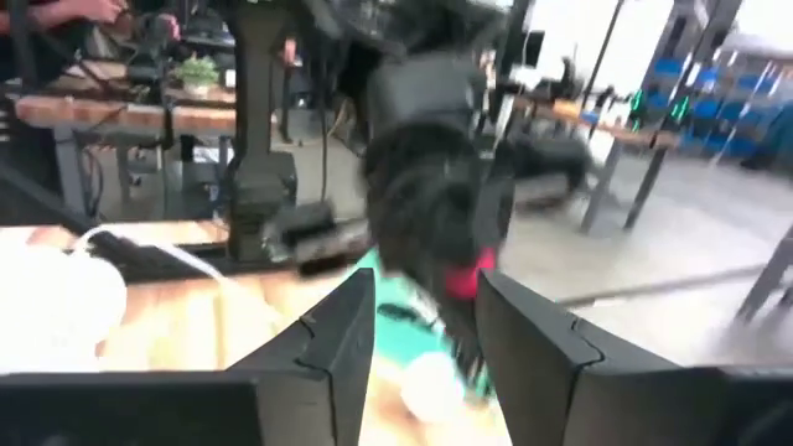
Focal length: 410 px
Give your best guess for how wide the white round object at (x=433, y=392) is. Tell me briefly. Best guess: 0.069 meters.
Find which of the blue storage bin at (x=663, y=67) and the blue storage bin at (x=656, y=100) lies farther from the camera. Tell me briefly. The blue storage bin at (x=663, y=67) is further away.
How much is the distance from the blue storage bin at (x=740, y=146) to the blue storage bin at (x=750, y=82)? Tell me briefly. I get 0.747 meters.
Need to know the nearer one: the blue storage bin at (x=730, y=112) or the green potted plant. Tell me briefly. The green potted plant sits closer.
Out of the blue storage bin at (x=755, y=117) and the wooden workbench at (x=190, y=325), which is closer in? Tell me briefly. It looks like the wooden workbench is nearer.
